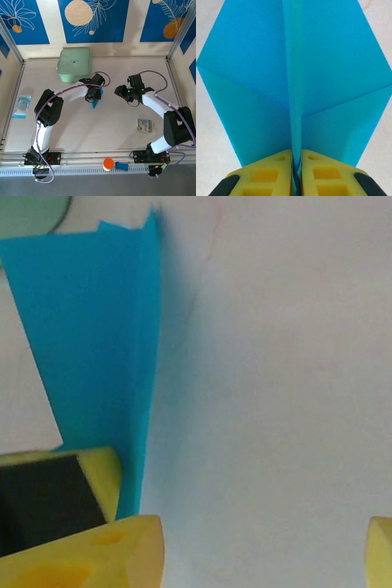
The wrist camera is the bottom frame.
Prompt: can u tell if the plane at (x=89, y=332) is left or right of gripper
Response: Left, as far as I can tell.

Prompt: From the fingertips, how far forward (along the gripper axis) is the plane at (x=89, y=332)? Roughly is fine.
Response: Around 0.15 meters to go.

